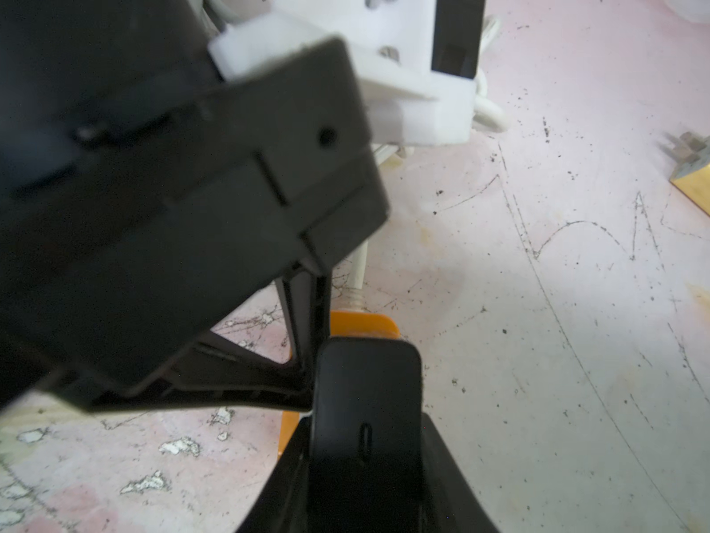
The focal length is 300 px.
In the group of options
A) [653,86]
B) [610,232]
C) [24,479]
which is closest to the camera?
[24,479]

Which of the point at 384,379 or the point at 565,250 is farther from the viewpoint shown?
the point at 565,250

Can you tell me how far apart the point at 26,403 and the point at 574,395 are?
0.939ft

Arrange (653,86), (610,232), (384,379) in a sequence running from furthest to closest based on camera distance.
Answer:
(653,86), (610,232), (384,379)

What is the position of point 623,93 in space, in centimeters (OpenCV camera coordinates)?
(21.1, -12.6, 22.8)

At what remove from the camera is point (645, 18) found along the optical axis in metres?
0.249

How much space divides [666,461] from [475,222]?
172mm

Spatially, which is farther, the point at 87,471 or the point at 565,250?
the point at 565,250

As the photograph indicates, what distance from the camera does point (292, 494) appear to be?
69 millimetres

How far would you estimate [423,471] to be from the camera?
0.247 feet

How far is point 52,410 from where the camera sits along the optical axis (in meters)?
0.143

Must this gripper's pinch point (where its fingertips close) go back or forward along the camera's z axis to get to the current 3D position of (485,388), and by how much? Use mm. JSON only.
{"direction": "forward", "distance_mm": 74}

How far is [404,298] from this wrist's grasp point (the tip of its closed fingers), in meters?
0.089

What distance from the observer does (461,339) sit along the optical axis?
6.87 inches

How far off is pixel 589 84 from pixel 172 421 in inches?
13.67

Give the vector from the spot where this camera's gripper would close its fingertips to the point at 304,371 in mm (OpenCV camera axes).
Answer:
(-21, -13, 17)

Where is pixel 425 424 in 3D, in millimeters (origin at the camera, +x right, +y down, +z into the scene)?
(20, 42, 85)

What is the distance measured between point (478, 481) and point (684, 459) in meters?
0.131

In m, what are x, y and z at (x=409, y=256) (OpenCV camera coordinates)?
(0.033, -0.006, 0.181)

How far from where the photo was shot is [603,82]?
22.8 cm

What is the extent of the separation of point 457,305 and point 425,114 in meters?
0.115

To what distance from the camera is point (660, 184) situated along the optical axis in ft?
0.705

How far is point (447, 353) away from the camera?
17.2 centimetres

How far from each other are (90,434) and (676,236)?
0.370 meters

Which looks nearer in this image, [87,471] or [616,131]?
[87,471]

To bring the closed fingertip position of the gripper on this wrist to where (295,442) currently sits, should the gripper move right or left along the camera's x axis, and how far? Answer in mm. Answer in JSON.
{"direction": "left", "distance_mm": 18}

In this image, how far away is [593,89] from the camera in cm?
22.5
